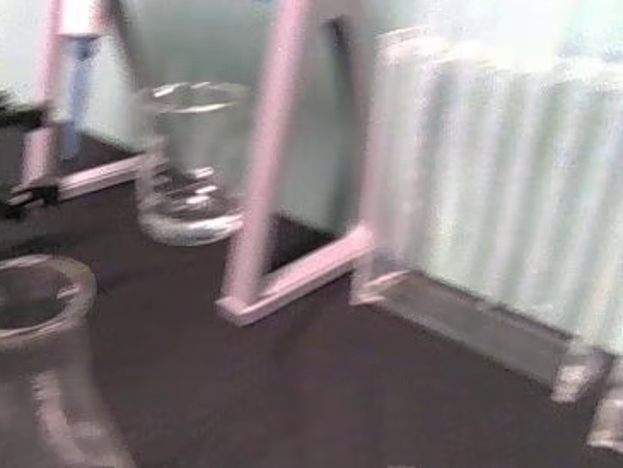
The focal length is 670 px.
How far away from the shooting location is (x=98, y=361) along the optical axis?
0.404 meters

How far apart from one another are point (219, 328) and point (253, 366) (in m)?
0.047

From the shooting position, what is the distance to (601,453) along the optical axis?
36.7 cm

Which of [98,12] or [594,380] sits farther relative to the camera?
[98,12]

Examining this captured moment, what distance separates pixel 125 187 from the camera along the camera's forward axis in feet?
2.192

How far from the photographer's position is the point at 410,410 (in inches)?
15.17

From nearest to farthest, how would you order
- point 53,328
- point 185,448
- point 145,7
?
point 53,328
point 185,448
point 145,7

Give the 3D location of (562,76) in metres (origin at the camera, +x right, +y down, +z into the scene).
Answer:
(0.130, -0.082, 0.377)

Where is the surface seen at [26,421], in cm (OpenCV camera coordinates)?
(-8.9, 5.8, 19.7)

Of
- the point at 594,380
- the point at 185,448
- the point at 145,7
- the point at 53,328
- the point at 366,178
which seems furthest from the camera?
the point at 145,7

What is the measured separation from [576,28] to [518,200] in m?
0.125

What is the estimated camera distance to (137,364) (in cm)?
40.5

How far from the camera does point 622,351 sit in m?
0.456

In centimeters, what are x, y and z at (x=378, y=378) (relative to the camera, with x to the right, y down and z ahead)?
(3.9, 8.8, 41.1)

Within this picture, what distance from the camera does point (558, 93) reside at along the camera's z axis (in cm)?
42.4

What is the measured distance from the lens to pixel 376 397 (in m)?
0.394

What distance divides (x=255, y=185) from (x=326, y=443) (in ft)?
0.553

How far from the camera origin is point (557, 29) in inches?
14.71

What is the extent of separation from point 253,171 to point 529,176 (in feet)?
0.581

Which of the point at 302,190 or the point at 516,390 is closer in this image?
the point at 516,390

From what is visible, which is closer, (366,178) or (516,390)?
(516,390)

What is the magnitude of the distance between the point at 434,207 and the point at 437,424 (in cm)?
18.7

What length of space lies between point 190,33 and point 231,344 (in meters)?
0.353
